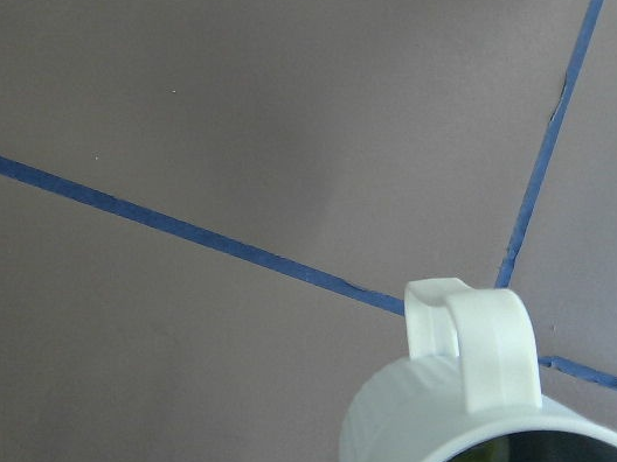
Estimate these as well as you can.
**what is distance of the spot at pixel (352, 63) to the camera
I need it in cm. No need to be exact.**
around 36 cm

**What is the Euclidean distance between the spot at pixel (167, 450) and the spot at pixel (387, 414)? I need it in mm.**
around 215 mm

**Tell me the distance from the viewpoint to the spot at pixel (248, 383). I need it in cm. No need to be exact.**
around 35 cm

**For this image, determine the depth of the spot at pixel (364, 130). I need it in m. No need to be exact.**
around 0.36 m

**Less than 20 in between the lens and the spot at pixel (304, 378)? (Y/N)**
Y

